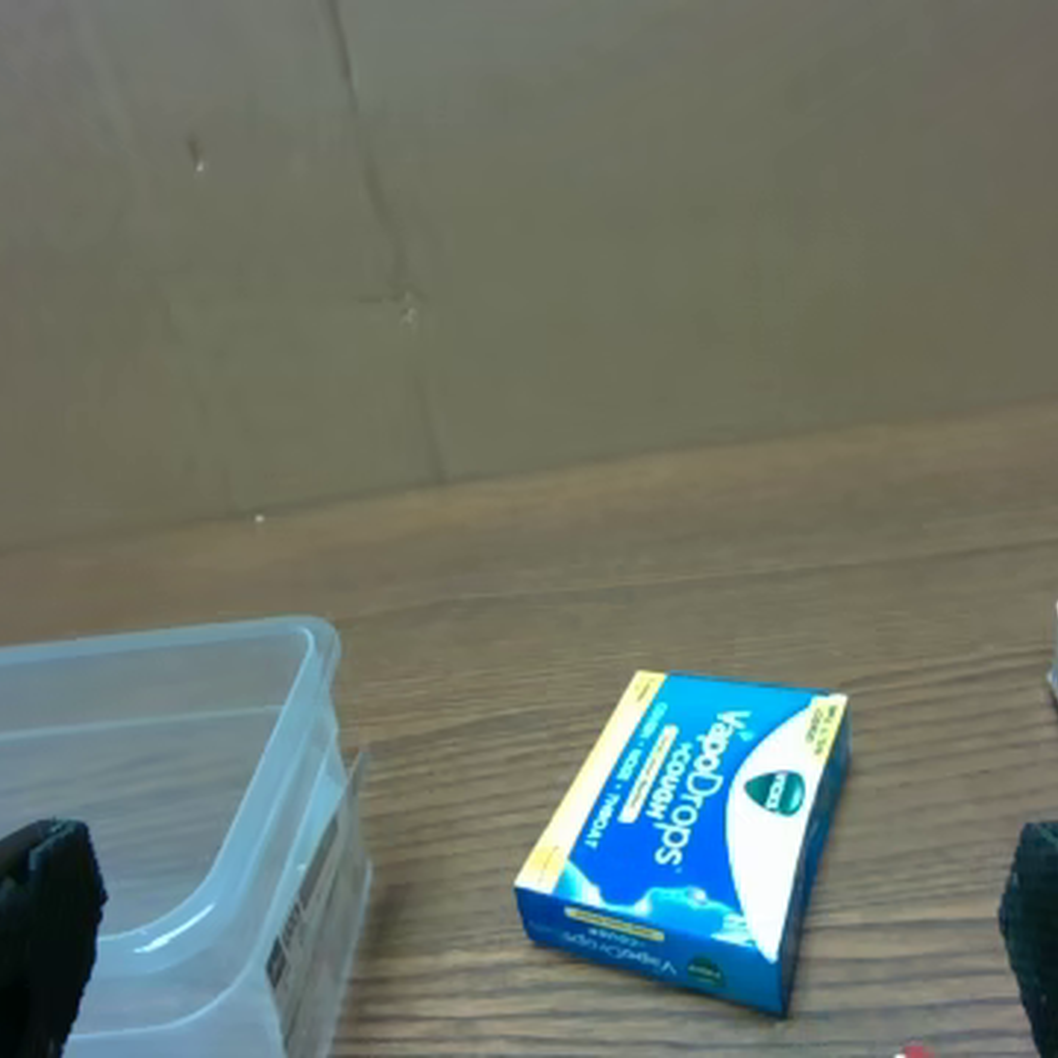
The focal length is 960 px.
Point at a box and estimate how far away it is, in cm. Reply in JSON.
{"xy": [668, 877], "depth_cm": 28.3}
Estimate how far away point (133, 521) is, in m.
0.665
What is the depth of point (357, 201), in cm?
56.2
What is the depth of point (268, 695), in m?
0.320
